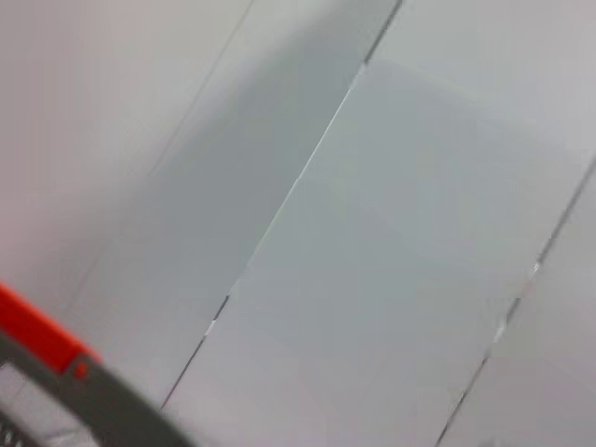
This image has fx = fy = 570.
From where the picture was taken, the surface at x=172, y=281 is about seventy-four centimetres away.
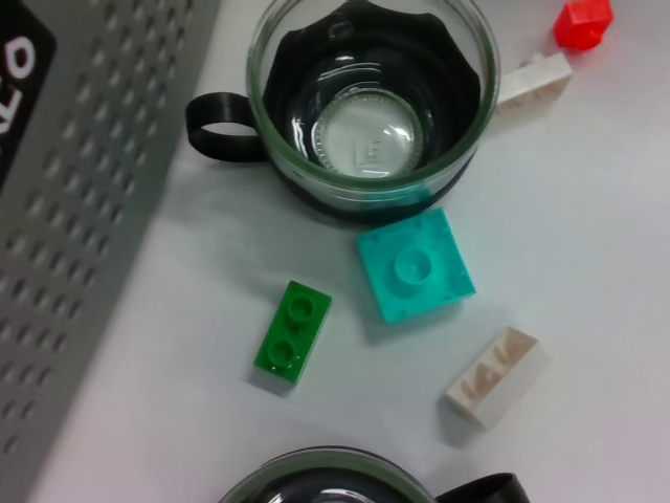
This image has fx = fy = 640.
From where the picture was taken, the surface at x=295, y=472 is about eighteen centimetres away.
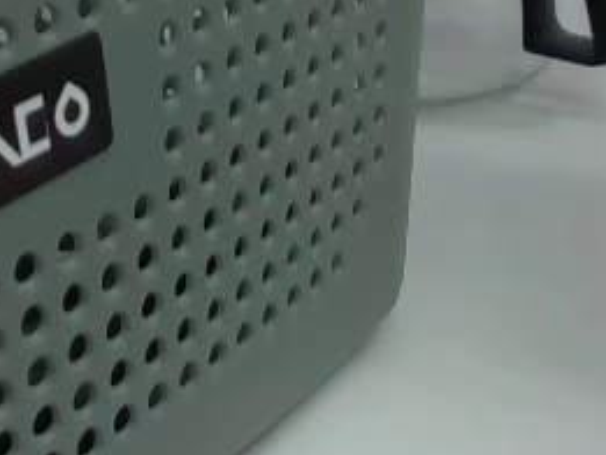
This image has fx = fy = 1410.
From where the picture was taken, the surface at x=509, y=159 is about fifty centimetres away.
